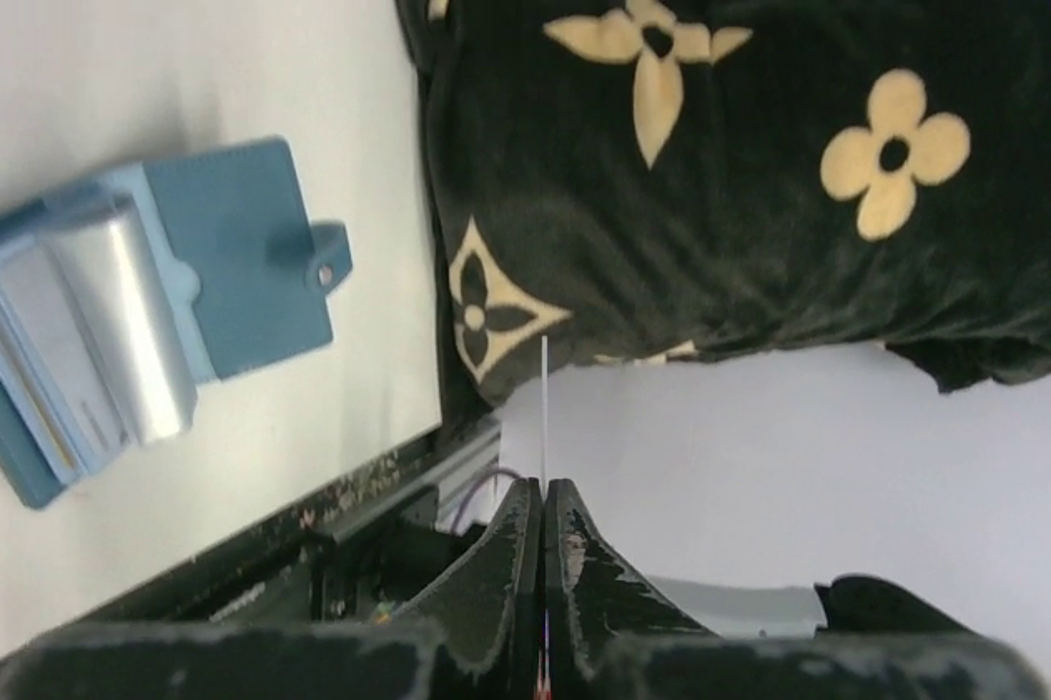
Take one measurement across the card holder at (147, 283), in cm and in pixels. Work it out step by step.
Actual size ≈ 9.6 cm
Edges: (77, 184), (194, 407)
Size in pixels = sqrt((194 - 77)^2 + (407 - 184)^2) = 252 px
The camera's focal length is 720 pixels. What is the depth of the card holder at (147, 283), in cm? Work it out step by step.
Distance from the camera = focal length * actual size / size in pixels = 720 * 9.6 / 252 = 27.4 cm
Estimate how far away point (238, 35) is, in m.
0.338
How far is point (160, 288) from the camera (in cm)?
28.4
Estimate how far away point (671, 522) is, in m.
0.852
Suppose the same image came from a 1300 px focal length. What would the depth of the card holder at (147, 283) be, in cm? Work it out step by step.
Distance from the camera = focal length * actual size / size in pixels = 1300 * 9.6 / 252 = 49.5 cm
